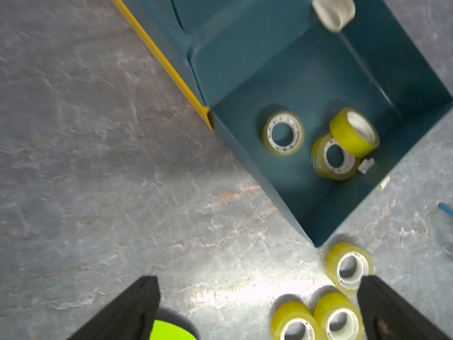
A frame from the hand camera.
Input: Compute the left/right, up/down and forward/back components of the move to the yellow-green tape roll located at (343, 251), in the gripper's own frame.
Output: 94 millimetres right, then 89 millimetres down, then 101 millimetres forward.
